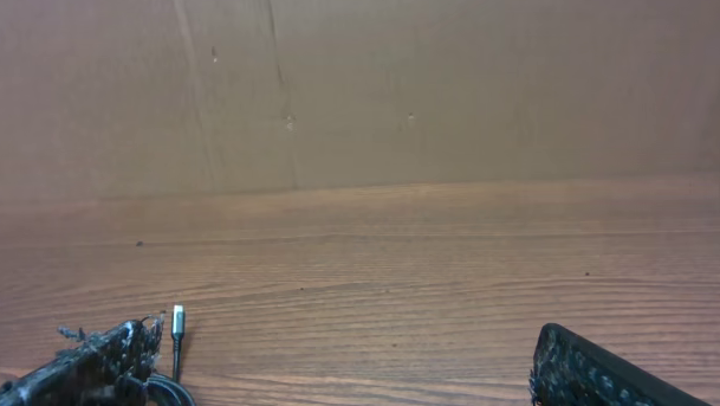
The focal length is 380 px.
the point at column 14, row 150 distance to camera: 0.670 m
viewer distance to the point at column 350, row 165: 0.630 m
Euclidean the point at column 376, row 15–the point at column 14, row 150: 0.682 m
